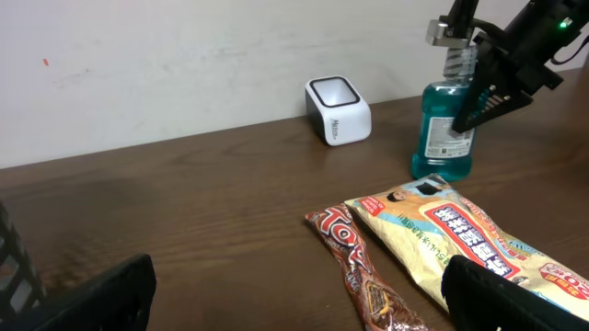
The white barcode scanner sideways from the fingers: how far?
a. 6.8 centimeters to the left
b. 6.8 centimeters to the right
Answer:
b
Lateral offset, tool tip to the bottle?
a. 19.4 centimeters to the left
b. 19.4 centimeters to the right
Answer:
b
Given the gripper's current pointing direction, how far ahead of the fingertips is the bottle?
a. 28.9 centimeters
b. 10.9 centimeters
c. 17.8 centimeters
d. 6.7 centimeters
Answer:
a
The gripper must shift which way to line up with the packet @ <433, 226>, left or right?
a. left
b. right
Answer:
b
Would the hand remain short of the white barcode scanner following a 70 centimeters forward move along its axis?
a. Yes
b. No
Answer:
b
